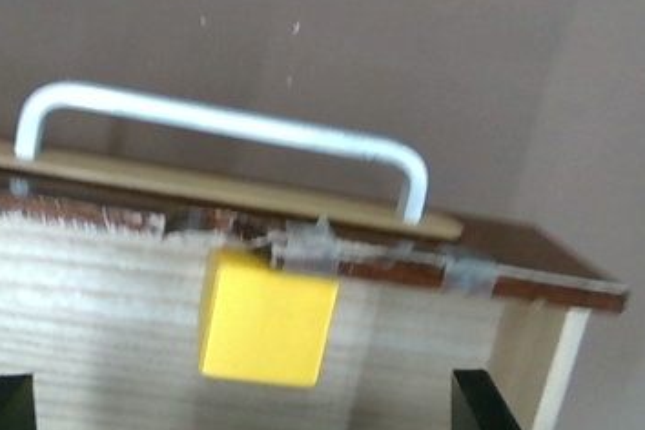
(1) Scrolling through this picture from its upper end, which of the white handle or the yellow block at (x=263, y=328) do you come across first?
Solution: the white handle
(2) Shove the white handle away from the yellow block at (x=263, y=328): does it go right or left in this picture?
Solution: left
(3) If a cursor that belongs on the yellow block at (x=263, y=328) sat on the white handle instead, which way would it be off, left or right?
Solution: left
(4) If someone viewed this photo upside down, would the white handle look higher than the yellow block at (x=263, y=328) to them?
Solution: no
